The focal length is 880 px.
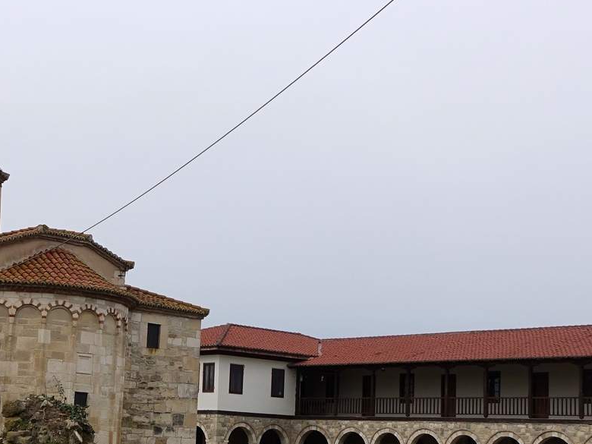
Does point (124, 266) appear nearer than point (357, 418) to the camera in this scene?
Yes

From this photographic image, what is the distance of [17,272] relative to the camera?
700 inches

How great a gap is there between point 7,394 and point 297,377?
22.5m

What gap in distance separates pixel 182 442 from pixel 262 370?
1596 cm

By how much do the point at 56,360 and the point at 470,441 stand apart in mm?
21156

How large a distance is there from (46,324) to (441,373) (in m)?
20.7

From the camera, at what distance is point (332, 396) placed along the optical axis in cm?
3789

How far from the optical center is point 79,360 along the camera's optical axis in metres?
17.6

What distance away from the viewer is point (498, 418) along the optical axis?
30.9m

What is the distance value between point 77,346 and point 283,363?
20553 mm

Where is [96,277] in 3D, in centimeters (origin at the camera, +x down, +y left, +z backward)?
(121, 427, -1875)

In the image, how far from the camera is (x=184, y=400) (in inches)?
827

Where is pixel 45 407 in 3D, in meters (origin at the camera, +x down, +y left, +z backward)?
(2.54, 3.41, -11.75)

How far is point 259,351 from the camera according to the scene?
119ft

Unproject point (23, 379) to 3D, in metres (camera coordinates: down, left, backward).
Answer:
(3.10, 5.35, -17.02)

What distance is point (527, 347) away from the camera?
103 feet

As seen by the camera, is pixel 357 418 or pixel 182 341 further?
pixel 357 418

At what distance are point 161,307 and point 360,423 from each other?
1610 cm

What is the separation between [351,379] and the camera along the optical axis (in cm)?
3762

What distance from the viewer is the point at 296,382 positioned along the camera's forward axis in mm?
38128
